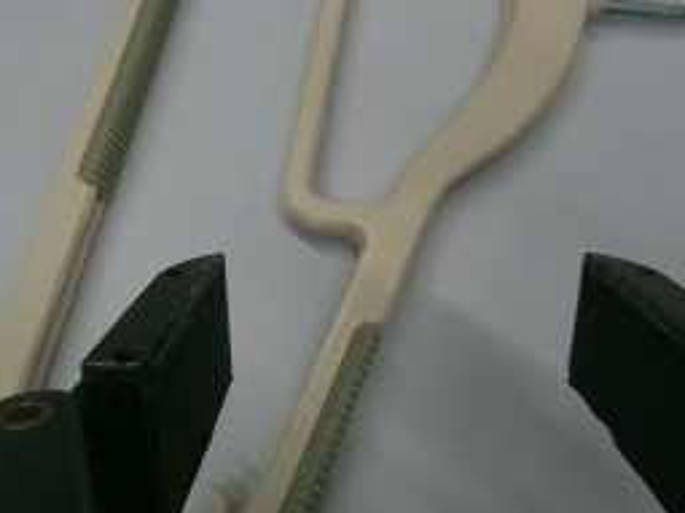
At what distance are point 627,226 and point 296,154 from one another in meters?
0.084

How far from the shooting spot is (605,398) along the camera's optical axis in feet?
0.289

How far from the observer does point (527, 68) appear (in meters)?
0.154

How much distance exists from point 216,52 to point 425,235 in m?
0.083

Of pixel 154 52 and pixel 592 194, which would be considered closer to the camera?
pixel 592 194

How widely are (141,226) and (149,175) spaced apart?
1.5 cm

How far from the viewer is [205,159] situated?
0.155 meters

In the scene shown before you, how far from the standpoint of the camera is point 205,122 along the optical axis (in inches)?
6.30

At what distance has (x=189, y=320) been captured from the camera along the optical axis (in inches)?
3.08

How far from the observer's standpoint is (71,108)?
0.165 metres

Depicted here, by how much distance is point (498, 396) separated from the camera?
0.414ft

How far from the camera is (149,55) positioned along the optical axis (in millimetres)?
167

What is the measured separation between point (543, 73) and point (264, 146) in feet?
0.250

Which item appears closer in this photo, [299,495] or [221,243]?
[299,495]

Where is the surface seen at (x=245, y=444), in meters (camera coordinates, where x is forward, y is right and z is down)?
(0.126, -0.021, 0.041)

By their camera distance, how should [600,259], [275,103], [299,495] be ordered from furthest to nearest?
1. [275,103]
2. [299,495]
3. [600,259]

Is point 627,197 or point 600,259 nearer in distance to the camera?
point 600,259

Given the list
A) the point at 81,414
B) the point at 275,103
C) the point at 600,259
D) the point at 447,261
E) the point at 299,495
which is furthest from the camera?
the point at 275,103

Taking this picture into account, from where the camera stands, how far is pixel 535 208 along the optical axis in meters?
0.143

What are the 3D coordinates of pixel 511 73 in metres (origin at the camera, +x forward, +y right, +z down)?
(0.154, 0.045, -0.048)

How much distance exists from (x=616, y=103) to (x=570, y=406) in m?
0.082

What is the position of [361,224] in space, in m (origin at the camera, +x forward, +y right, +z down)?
(0.141, 0.005, -0.008)

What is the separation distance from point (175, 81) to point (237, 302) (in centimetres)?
6.9
